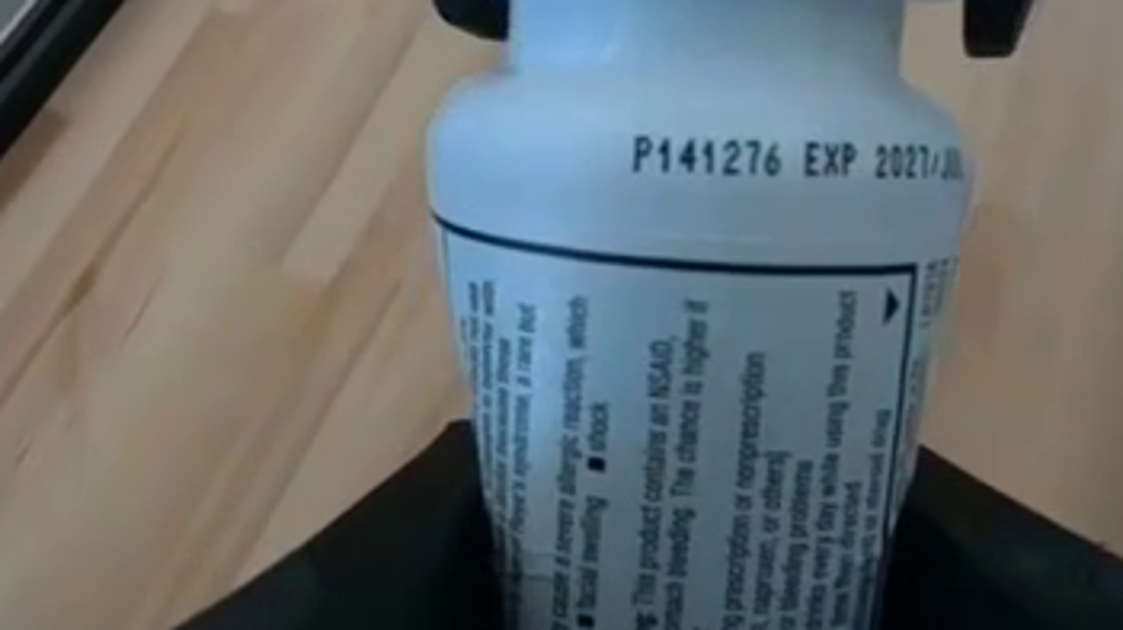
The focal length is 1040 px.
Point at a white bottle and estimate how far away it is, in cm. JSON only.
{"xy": [699, 167], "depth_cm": 7.3}
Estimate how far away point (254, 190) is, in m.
0.435
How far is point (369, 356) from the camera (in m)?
0.405
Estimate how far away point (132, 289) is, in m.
0.414
